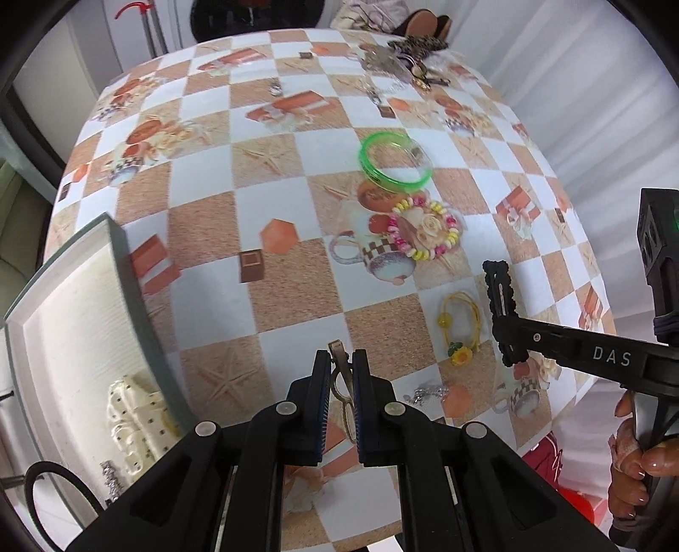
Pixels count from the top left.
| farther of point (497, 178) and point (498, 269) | point (497, 178) |
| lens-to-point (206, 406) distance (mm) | 164 |
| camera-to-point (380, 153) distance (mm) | 248 |
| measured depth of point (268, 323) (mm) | 189 |
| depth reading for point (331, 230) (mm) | 215 |
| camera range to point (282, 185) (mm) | 218 |
